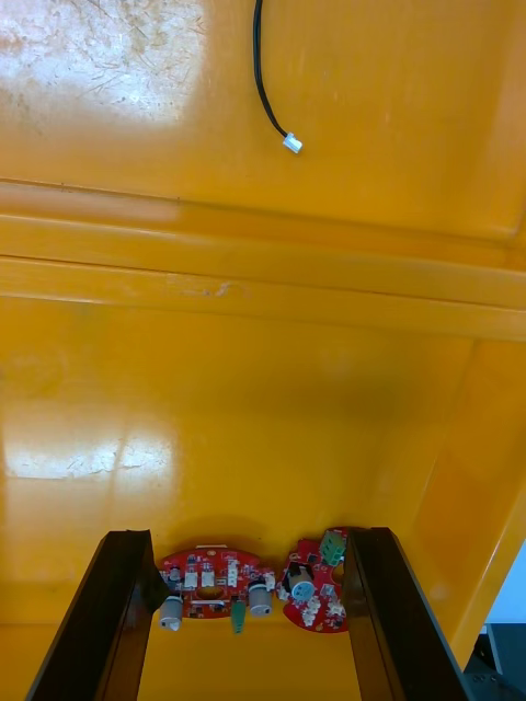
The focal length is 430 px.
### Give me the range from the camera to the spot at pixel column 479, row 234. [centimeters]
23

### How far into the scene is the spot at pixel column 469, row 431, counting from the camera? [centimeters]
26

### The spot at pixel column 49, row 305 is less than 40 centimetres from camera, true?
Yes

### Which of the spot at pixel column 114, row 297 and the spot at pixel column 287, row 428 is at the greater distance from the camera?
spot at pixel column 287, row 428

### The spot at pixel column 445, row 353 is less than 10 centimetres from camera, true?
No

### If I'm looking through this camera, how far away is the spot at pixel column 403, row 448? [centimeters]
28

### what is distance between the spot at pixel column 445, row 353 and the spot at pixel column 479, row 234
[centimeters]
7

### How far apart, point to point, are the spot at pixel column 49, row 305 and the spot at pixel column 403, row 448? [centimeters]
23

